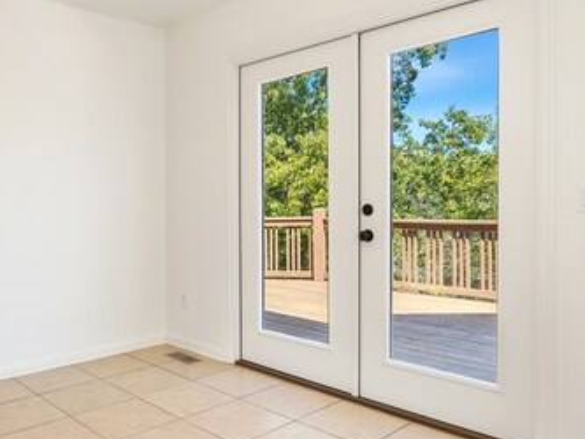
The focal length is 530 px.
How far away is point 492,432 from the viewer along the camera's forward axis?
9.19 ft

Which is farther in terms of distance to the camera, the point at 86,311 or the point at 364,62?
the point at 86,311

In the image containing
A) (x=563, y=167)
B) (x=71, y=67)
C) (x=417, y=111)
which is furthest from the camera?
(x=71, y=67)

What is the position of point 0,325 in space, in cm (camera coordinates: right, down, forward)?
(-200, 73, 339)

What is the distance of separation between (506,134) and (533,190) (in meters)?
0.30

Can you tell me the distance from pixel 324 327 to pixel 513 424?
116cm

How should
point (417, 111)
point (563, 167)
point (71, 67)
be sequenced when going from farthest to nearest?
1. point (71, 67)
2. point (417, 111)
3. point (563, 167)

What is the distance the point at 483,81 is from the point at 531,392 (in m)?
1.52

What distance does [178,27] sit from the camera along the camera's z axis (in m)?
4.27

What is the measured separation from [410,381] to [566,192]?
127cm

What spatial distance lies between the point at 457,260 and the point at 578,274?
56cm

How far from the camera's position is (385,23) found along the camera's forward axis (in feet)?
10.2

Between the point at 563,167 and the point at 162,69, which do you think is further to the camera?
the point at 162,69

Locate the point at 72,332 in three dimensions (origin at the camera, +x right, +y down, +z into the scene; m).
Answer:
(-1.65, 0.85, 3.80)

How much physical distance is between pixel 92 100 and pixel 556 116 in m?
3.04

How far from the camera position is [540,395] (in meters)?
2.61

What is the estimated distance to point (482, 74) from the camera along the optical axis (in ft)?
9.39

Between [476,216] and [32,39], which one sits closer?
[476,216]

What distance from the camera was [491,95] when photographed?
283 cm

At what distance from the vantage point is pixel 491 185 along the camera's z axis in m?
2.84

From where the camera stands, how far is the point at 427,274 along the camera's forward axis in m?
3.01

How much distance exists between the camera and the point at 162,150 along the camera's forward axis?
14.5ft

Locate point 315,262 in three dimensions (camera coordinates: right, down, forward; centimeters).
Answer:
(13, 28, 351)
